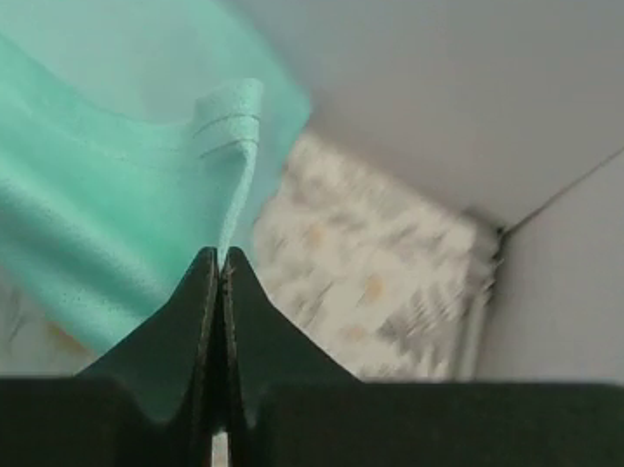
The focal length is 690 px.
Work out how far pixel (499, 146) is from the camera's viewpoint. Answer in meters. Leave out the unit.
0.553
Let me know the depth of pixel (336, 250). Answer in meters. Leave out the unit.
0.529
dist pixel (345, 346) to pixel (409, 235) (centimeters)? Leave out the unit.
11.9
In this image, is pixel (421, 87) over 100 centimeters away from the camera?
no
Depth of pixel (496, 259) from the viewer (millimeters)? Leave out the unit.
614
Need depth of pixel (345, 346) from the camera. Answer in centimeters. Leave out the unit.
49.5
